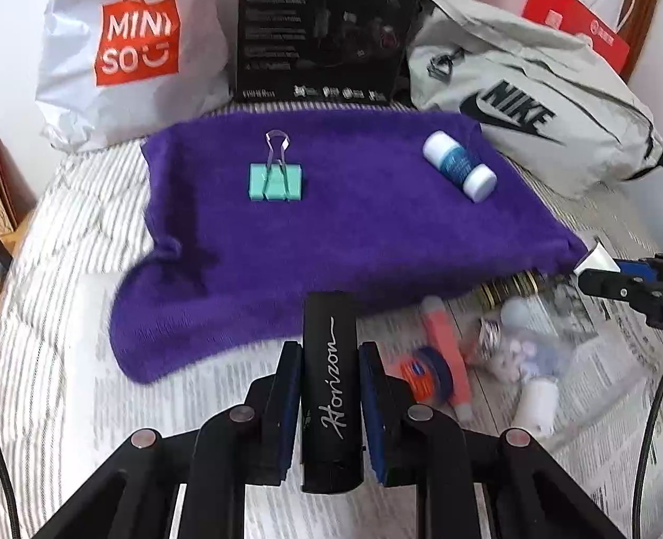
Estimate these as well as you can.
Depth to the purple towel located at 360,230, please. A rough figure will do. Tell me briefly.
252 millimeters.
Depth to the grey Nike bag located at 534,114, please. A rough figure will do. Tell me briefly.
310 millimeters.
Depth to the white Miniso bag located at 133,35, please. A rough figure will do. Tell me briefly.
192 millimeters.
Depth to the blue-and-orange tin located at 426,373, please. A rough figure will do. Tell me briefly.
172 millimeters.
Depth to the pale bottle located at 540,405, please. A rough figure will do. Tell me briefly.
158 millimeters.
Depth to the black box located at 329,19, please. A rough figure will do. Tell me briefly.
293 millimeters.
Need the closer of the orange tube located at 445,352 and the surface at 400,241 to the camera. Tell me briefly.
The orange tube located at 445,352, it seems.
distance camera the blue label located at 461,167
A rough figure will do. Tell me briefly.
Somewhere near 285 millimeters.
